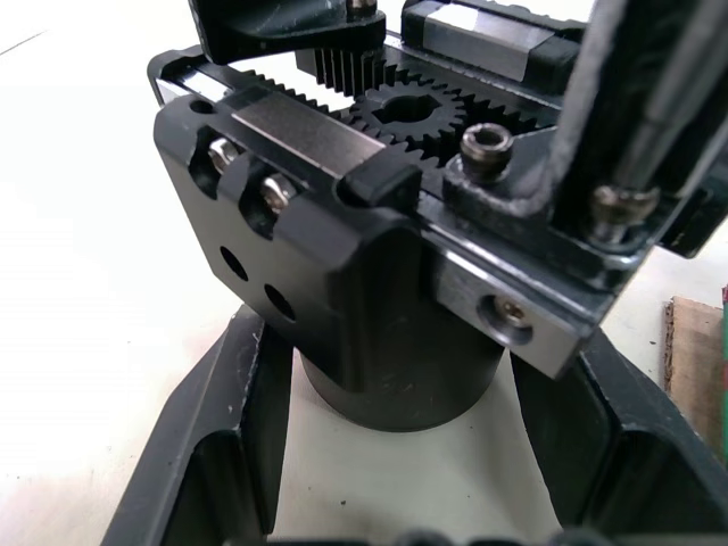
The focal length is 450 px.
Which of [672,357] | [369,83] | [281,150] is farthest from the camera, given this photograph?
[672,357]

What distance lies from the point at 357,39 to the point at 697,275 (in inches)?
4.17

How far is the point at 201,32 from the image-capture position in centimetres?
6.9

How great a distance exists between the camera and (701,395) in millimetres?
94

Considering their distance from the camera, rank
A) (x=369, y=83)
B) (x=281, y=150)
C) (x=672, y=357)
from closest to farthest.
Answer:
(x=281, y=150) < (x=369, y=83) < (x=672, y=357)

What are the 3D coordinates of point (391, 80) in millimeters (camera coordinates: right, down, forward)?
(4, -31, 72)

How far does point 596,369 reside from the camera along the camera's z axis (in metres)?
0.06

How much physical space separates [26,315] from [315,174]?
10.2 centimetres

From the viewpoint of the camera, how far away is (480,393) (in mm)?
94

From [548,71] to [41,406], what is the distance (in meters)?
0.12

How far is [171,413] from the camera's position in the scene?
6.1cm

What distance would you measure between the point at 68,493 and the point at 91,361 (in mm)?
29

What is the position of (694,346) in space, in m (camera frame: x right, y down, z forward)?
(0.075, 0.018, 0.101)

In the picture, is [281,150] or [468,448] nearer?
[281,150]

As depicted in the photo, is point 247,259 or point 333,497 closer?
point 247,259

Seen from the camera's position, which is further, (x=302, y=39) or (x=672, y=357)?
(x=672, y=357)

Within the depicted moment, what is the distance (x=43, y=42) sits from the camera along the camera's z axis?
0.22 metres

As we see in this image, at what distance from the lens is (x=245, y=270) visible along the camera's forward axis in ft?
0.20

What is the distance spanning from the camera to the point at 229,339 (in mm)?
69

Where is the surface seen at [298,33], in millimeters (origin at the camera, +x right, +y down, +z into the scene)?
(-11, -38, 72)

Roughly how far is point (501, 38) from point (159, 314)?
0.314ft

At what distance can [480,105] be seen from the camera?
0.209 feet

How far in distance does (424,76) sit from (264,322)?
4.5 centimetres
